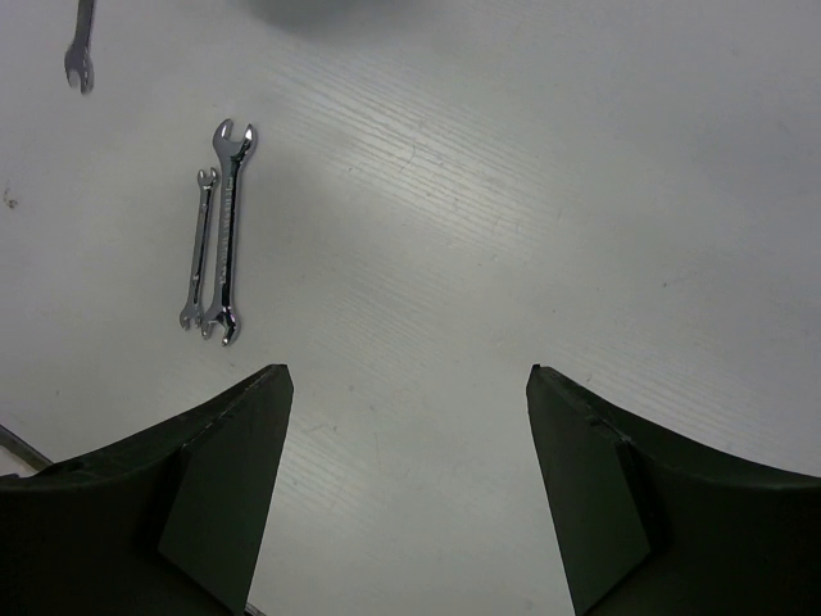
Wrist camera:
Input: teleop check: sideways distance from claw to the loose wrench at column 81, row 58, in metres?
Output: Best guess: 0.240m to the left.
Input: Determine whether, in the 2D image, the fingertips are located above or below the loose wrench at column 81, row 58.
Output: In the 2D image, the fingertips are below the loose wrench at column 81, row 58.
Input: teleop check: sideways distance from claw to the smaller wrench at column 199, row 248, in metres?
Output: Best guess: 0.138m to the left.
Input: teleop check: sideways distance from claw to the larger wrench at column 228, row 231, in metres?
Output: Best guess: 0.117m to the left.
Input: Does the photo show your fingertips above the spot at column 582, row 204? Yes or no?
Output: No.
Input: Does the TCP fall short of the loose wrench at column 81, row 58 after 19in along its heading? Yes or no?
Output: No
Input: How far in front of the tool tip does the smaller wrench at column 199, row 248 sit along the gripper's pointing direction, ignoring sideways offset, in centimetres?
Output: It's 16.5cm.
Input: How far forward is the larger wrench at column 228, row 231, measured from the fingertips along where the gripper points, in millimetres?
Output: I'd say 170mm.
